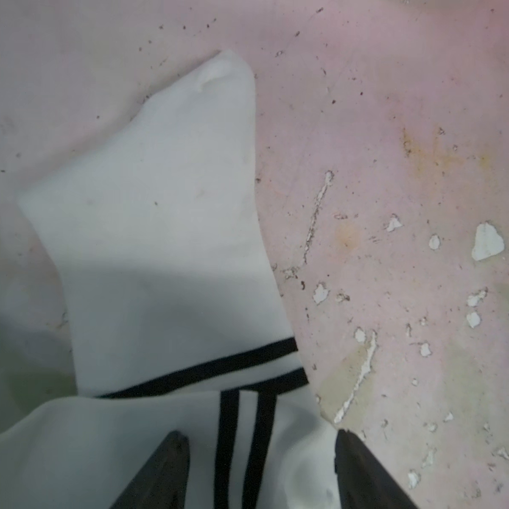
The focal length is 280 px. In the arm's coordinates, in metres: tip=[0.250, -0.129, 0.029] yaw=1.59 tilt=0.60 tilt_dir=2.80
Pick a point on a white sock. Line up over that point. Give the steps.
White sock: at (152, 198)
Spot straight below the gripper: (258, 424)
Gap right in the image: about -0.039 m
Gap up in the image: about 0.078 m
Image right, in the arm's axes = (cos(yaw), sin(yaw)) = (cos(1.59), sin(1.59)) = (-0.019, 1.000)
Image up, in the arm's axes = (-sin(yaw), cos(yaw)) = (-1.000, -0.019)
Move = gap right * image right + gap up * image up = -0.039 * (-0.019, 1.000) + 0.078 * (-1.000, -0.019) = (-0.077, -0.040) m
Target = tip + move = (0.250, -0.129) + (-0.077, -0.040) = (0.173, -0.169) m
Distance to move = sqrt((-0.077)^2 + (-0.040)^2) = 0.087 m
Already lined up (within 0.02 m)? 0.087 >= 0.02, so no
